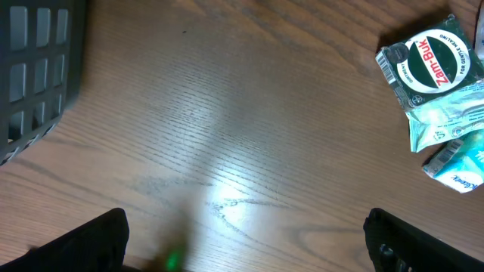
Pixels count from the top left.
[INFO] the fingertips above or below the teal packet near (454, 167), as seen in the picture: Below.
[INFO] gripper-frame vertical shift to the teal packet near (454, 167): Down by 7.1 centimetres.
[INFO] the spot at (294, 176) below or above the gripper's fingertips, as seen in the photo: Above.
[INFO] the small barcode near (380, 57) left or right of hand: Right.
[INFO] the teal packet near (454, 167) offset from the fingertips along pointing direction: 14.7 centimetres.
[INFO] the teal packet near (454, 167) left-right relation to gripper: Right.
